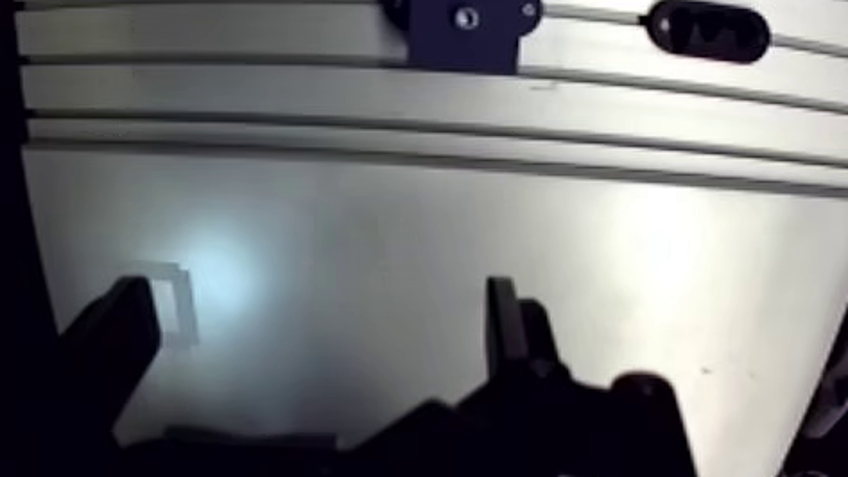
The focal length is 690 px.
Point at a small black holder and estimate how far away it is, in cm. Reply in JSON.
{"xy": [461, 2], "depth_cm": 43.5}
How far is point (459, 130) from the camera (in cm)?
54.8
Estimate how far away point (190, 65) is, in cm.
52.5
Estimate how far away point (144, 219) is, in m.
0.57
